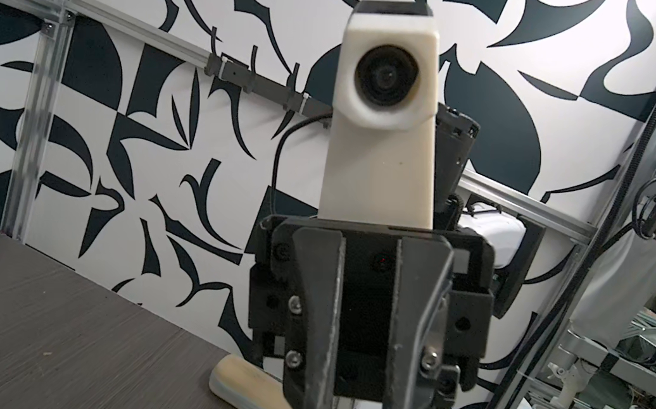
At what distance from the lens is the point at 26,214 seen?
0.875m

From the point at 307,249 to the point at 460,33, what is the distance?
67.0 cm

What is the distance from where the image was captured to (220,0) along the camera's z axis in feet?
2.547

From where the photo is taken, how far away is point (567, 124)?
708 millimetres

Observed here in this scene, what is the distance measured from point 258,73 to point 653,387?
829 mm

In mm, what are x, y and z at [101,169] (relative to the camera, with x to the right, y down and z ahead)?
(-452, -63, 851)

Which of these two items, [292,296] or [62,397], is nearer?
[292,296]

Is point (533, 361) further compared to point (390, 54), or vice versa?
point (533, 361)

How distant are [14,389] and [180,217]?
39.0 centimetres

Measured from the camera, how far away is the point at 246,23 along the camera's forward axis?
0.773 meters

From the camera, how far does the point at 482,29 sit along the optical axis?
2.343ft

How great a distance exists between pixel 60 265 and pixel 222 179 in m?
0.355

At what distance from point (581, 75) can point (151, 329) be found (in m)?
0.820

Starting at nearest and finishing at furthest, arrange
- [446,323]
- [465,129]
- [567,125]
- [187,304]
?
[446,323]
[465,129]
[567,125]
[187,304]

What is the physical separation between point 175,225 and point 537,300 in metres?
0.689

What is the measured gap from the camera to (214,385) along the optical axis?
0.645 m

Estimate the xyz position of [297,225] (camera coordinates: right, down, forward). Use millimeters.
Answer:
(-12, 8, 170)

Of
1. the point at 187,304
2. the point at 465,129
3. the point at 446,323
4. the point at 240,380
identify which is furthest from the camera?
the point at 187,304

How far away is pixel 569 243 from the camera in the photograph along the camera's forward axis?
72.7 centimetres

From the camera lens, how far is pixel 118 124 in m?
0.835

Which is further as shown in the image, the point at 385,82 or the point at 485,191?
the point at 485,191

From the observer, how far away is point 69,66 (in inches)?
32.97

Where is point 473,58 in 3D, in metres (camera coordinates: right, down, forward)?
(0.239, -0.221, 0.720)
